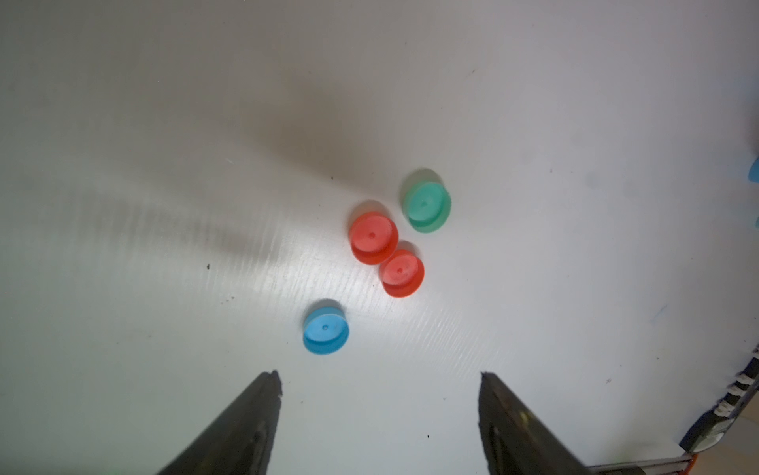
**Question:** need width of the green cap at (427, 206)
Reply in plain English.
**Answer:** Looks like 1.0in.

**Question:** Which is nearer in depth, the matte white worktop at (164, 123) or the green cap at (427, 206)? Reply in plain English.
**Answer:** The matte white worktop is closer to the camera.

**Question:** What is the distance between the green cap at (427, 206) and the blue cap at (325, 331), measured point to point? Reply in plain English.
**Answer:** Roughly 3.5in.

